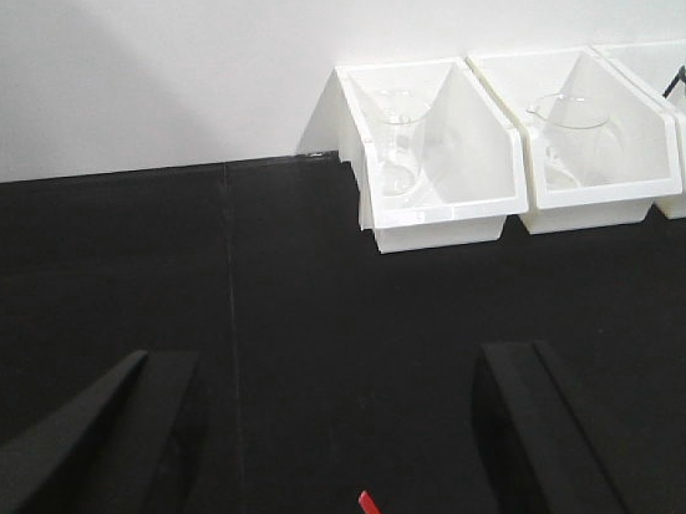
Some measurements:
[request] ok so pixel (x=290, y=6) and pixel (x=55, y=449), which one is further away from the camera in this shot
[reply] Pixel (x=290, y=6)
[request] please estimate depth for pixel (x=286, y=508)
[reply] Approx. 43.0 cm
[request] How far does pixel (x=601, y=123) lie from the point of view of this shot?
[reply] Approx. 66.8 cm
[request] What's the depth to pixel (x=232, y=177)?
[reply] Approx. 72.7 cm
